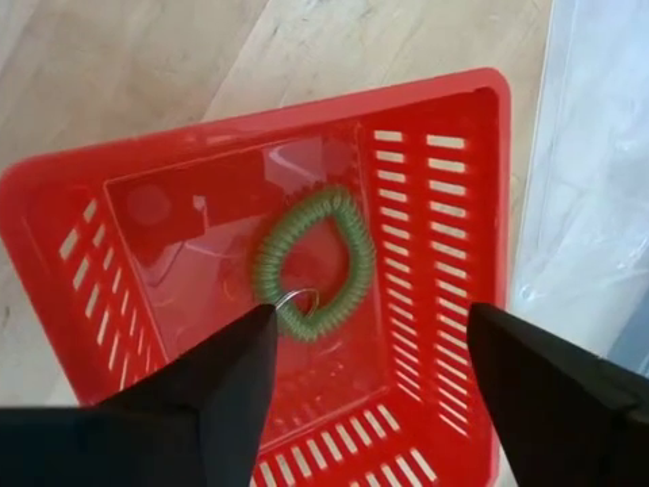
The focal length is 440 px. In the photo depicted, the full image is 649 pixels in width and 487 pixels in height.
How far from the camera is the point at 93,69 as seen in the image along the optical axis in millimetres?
122

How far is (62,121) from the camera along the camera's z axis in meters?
0.12

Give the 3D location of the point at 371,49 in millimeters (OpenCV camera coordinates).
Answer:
(17, -70, 157)

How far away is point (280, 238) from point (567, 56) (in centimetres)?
15.8

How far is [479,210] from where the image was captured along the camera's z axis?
0.403 ft

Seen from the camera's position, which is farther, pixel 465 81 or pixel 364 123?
pixel 364 123

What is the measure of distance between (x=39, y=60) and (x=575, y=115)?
22.0 centimetres

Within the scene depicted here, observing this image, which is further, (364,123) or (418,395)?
(418,395)

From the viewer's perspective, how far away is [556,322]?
25.6cm

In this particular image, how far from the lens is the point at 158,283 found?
0.14 m

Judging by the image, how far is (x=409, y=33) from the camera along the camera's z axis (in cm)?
16.2

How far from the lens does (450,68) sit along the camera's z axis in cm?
17.5

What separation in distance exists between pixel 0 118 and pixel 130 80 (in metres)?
0.04

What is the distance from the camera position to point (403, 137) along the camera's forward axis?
138mm

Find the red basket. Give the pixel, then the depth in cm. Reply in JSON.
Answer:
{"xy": [436, 203], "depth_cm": 13.7}

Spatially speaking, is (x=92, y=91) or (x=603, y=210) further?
(x=603, y=210)

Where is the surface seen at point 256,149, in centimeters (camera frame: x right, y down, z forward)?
(-2.2, -3.0, 14.2)

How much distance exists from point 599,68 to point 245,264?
0.19 m
